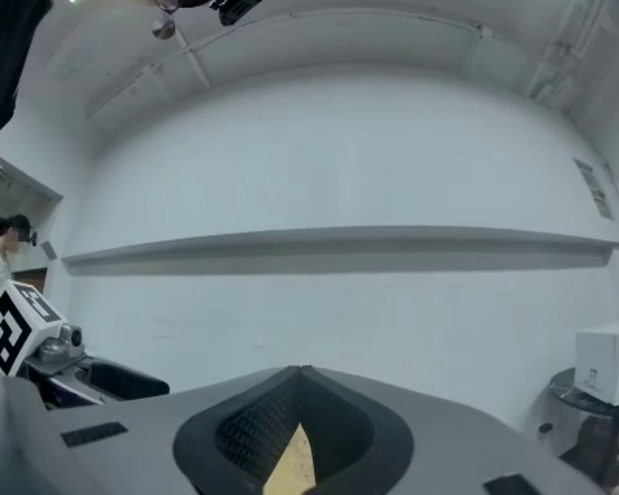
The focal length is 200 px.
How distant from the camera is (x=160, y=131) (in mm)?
1162

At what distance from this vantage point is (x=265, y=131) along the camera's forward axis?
1.037 meters

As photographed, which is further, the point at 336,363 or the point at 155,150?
the point at 155,150

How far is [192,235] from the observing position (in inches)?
34.56

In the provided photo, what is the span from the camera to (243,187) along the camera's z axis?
92.2 centimetres

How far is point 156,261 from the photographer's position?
108.2 cm

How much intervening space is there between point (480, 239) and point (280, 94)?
151.0 centimetres

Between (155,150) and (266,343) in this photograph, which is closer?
(266,343)

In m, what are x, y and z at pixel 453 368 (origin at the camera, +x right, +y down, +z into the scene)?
(0.641, 0.518, 0.653)

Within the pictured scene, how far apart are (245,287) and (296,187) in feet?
1.778

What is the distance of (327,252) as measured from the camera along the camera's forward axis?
37.57 inches

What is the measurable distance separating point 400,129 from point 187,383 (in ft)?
5.973

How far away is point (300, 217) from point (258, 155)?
0.442 metres

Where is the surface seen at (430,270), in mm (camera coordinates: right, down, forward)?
(575, 103, 843)

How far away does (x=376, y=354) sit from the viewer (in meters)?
0.744

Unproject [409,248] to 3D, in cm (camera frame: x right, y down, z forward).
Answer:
(48.7, 0.0, 89.9)

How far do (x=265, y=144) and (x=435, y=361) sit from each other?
53.01 inches

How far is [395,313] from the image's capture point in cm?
79.8

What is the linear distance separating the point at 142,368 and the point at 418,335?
5.115ft

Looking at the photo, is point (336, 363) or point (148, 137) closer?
point (336, 363)

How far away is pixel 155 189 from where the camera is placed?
1.007 metres
